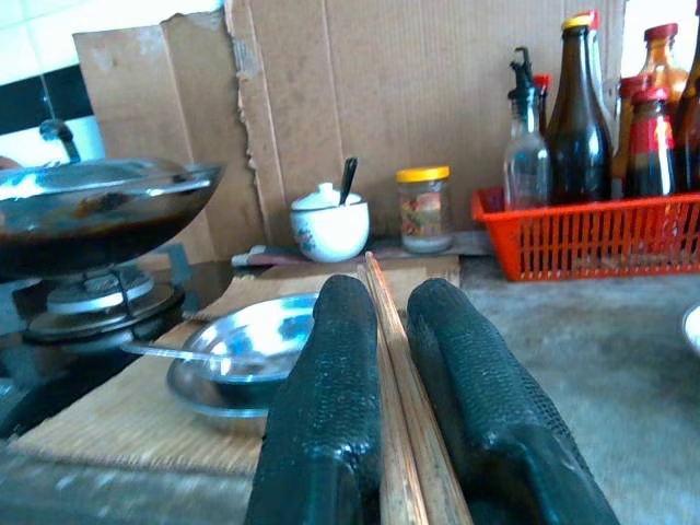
- camera-to-point (656, 504) distance (centimeters): 19
- range offset point (264, 123) behind point (525, 229) (centimeters): 28
- larger camera distance point (295, 326) or point (453, 54): point (453, 54)
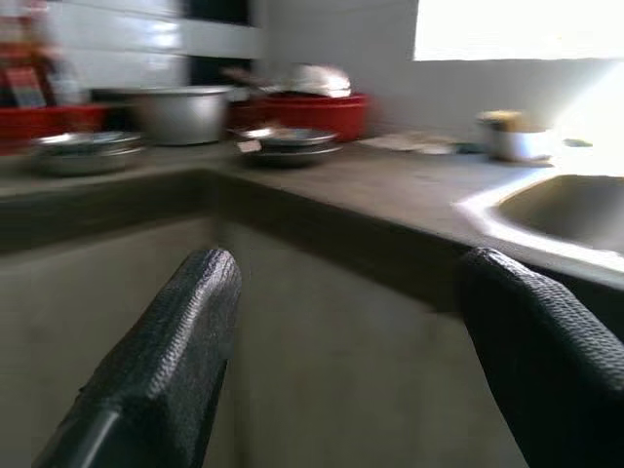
- camera-to-point (464, 48) distance (centimeters): 91
- range offset point (247, 451) behind point (487, 328) (centimeters): 79
- larger camera distance point (599, 153) or point (319, 282): point (599, 153)
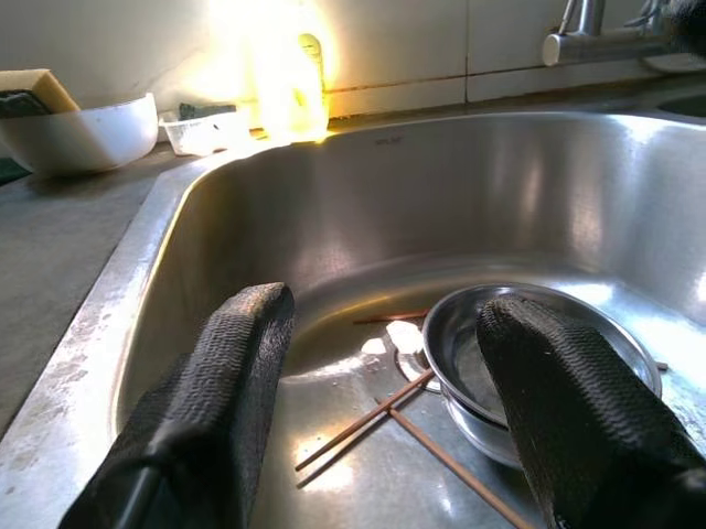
- camera-to-point (361, 315) distance (centimeters): 51
- range offset point (375, 129) behind point (352, 474) (centimeters): 15
- larger camera distance point (249, 343) or point (102, 255): point (102, 255)
